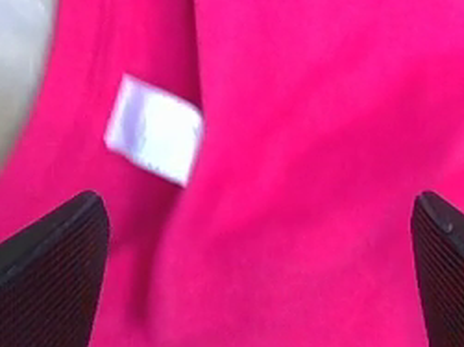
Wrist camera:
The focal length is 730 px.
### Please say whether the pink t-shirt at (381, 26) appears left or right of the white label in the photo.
right

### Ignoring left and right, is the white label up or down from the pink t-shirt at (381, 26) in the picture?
down

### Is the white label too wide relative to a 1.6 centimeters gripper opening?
Yes.

